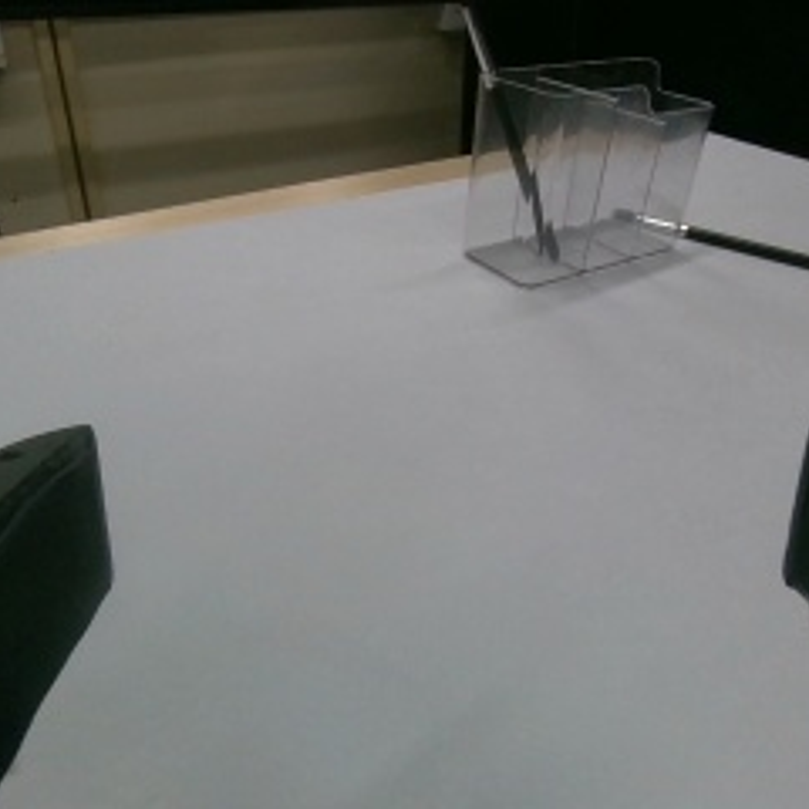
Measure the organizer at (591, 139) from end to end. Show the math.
Actual size ≈ 11.9 cm
Edges: (588, 62), (588, 271)
Size in pixels = 271 − 62 = 209 px
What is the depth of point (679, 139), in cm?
38.9
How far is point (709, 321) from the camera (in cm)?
36.9
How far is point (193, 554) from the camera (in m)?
0.229
